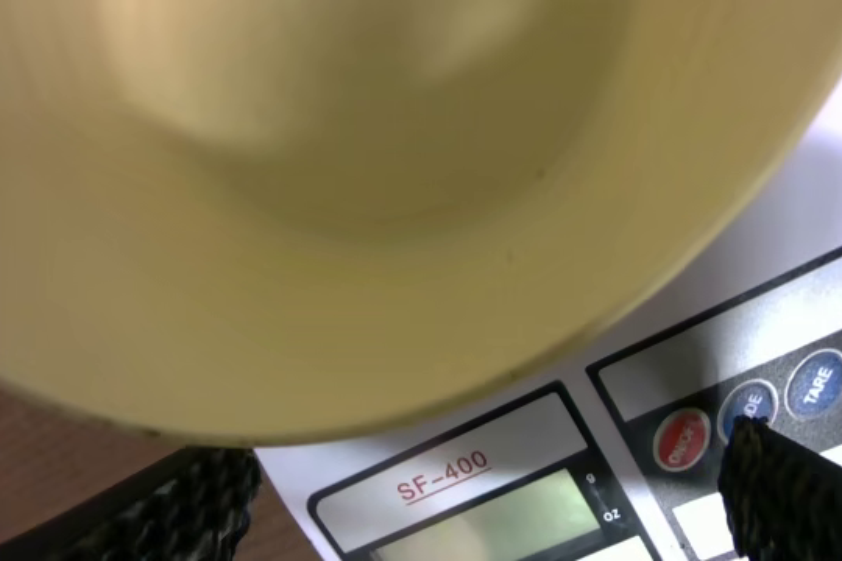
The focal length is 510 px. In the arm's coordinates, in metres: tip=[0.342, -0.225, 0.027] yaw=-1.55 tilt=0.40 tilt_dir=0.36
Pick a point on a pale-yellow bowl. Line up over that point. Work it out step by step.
Pale-yellow bowl: pixel (340, 200)
Spot straight below the gripper: (494, 430)
Offset right in the picture: about -0.025 m
Offset up in the picture: about 0.048 m
Picture right, in the arm's axes = (cos(yaw), sin(yaw)) = (cos(-1.55), sin(-1.55)) = (0.021, -1.000)
Picture up, in the arm's axes = (-sin(yaw), cos(yaw)) = (1.000, 0.021)
Move = offset right * picture right + offset up * picture up = -0.025 * (0.021, -1.000) + 0.048 * (1.000, 0.021) = (0.047, 0.026) m
Goal = tip + move = (0.342, -0.225) + (0.047, 0.026) = (0.389, -0.199) m
Distance to move = sqrt(0.047^2 + 0.026^2) = 0.054 m
Lined up before the move (within 0.02 m)? 0.054 >= 0.02, so no
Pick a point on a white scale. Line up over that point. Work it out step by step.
White scale: pixel (813, 328)
Spot straight below the gripper: (494, 430)
Offset right in the picture: about 0.064 m
Offset up in the picture: about 0.024 m
Picture right, in the arm's axes = (cos(yaw), sin(yaw)) = (cos(-1.55), sin(-1.55)) = (0.021, -1.000)
Picture up, in the arm's axes = (-sin(yaw), cos(yaw)) = (1.000, 0.021)
Move = offset right * picture right + offset up * picture up = 0.064 * (0.021, -1.000) + 0.024 * (1.000, 0.021) = (0.025, -0.063) m
Goal = tip + move = (0.342, -0.225) + (0.025, -0.063) = (0.367, -0.288) m
Distance to move = sqrt(0.025^2 + (-0.063)^2) = 0.068 m
Lined up before the move (within 0.02 m)? 0.068 >= 0.02, so no
